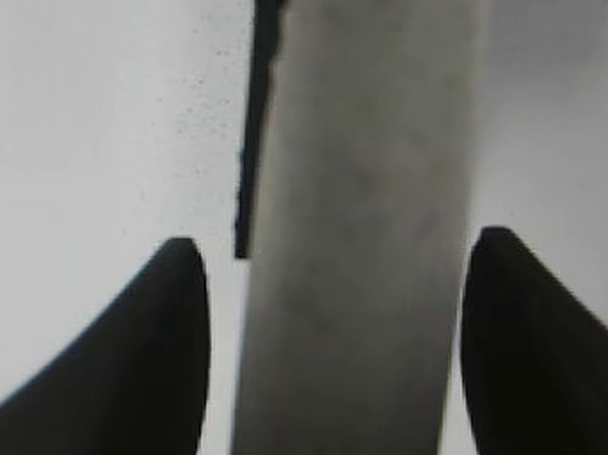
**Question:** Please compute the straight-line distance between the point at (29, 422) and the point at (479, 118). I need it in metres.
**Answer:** 0.164 metres

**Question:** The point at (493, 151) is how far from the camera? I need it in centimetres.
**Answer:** 22.8 centimetres

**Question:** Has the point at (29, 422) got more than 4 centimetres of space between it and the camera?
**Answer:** yes

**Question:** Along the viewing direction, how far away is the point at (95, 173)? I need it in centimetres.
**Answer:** 22.7 centimetres

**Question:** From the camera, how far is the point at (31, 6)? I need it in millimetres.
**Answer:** 199 millimetres

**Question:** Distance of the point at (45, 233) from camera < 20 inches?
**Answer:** yes

